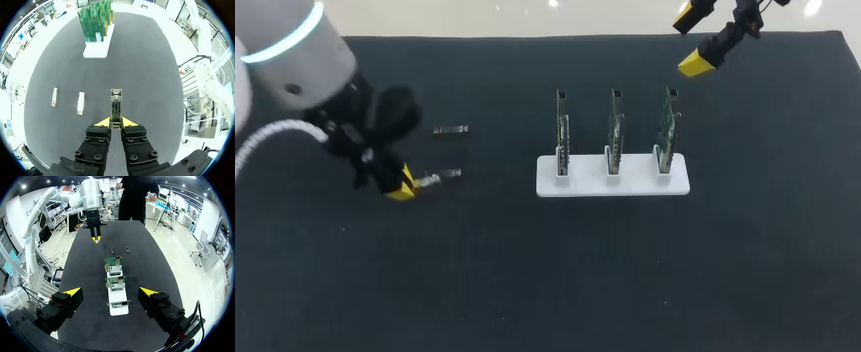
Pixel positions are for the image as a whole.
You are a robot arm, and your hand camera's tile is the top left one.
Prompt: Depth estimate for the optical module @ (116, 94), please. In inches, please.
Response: Roughly 4.1 inches from the viewpoint.

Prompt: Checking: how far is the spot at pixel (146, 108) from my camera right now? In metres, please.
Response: It's roughly 0.188 metres from the lens.

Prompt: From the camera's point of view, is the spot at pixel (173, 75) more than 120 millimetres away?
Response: yep

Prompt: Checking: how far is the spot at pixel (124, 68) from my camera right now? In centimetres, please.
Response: 21.8 centimetres.

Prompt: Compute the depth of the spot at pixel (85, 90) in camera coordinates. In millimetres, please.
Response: 194 millimetres.

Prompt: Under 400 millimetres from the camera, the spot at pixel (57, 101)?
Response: yep

